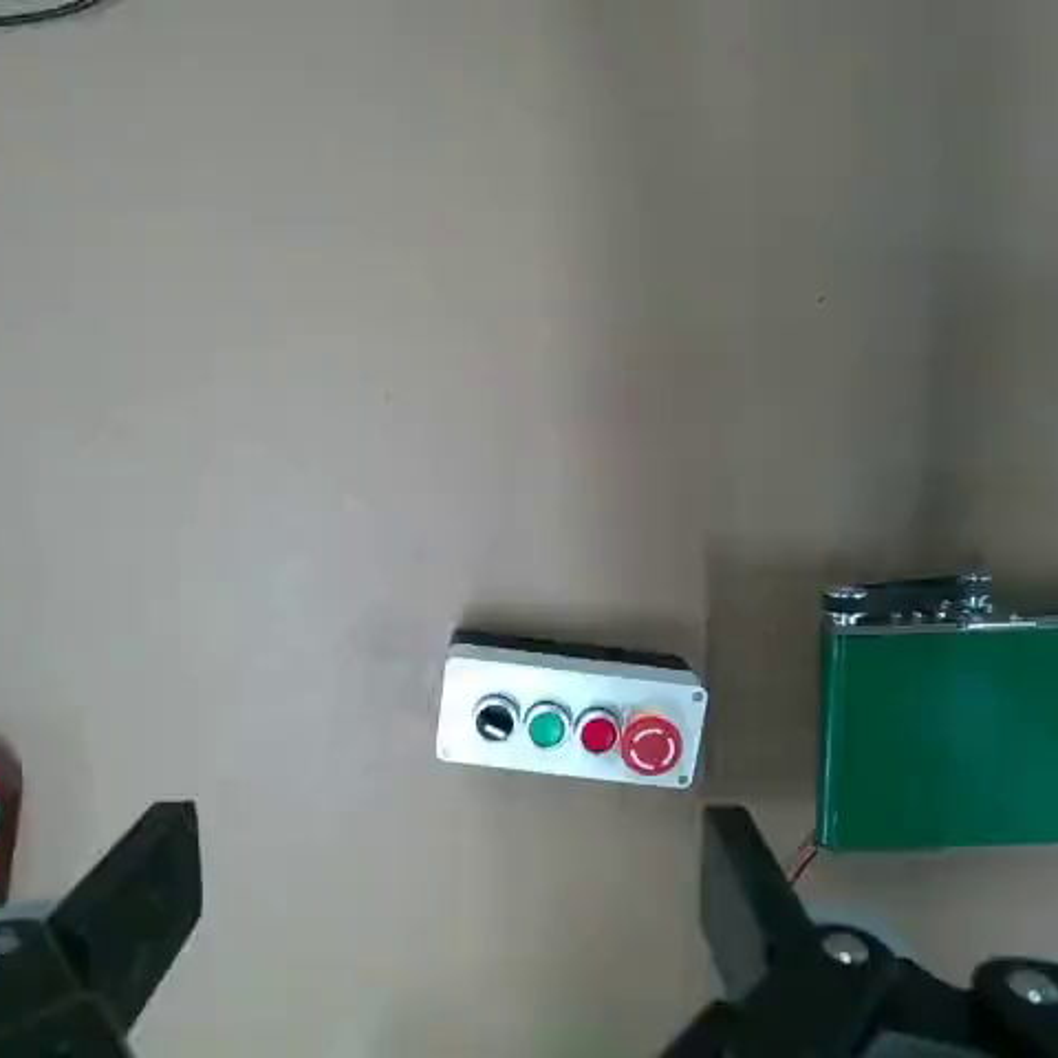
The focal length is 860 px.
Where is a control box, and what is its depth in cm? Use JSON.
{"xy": [545, 706], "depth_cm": 54.6}
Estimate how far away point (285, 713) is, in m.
0.62
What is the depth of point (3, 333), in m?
0.57
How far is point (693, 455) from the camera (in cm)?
59.2
